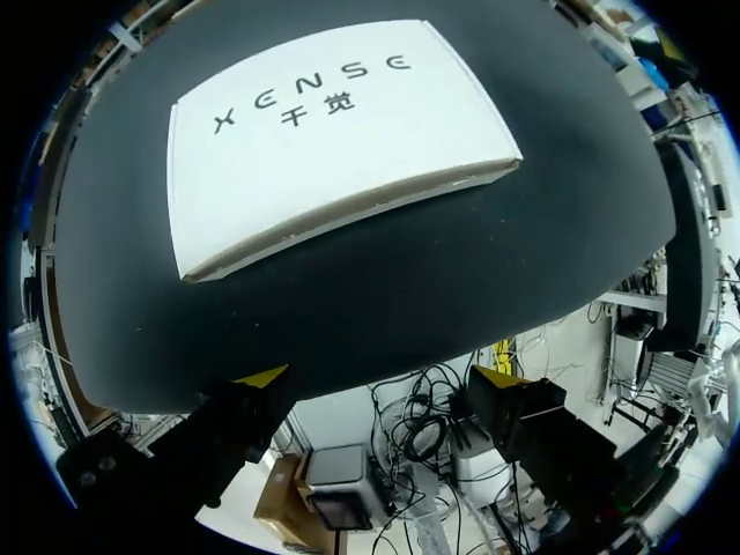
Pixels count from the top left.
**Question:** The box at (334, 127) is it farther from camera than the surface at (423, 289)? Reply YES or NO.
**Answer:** NO

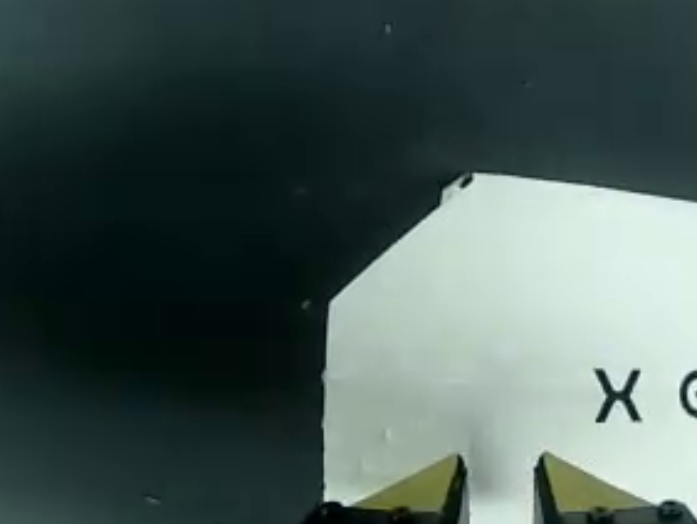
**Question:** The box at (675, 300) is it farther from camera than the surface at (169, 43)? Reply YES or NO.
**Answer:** NO

